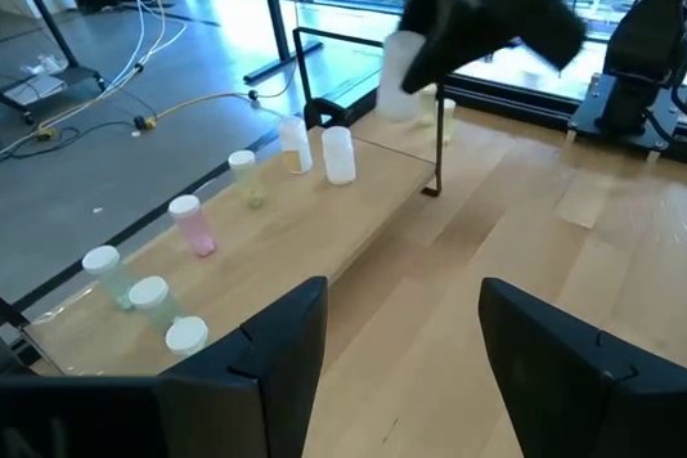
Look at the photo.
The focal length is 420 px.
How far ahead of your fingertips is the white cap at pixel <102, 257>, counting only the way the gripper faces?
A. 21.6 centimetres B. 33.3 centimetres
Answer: A
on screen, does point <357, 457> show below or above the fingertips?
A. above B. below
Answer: B
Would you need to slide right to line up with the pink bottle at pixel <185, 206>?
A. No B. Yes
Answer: A
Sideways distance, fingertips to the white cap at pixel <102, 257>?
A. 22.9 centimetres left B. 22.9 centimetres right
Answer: A
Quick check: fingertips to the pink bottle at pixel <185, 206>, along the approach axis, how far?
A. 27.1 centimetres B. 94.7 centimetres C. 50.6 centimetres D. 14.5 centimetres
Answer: A
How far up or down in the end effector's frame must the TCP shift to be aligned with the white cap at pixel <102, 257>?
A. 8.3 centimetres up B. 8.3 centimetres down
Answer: B
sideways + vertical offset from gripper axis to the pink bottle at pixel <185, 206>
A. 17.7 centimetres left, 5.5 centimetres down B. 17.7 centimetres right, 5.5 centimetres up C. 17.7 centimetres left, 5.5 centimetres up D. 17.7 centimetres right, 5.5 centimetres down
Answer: A
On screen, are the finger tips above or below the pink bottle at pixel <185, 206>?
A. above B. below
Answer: B
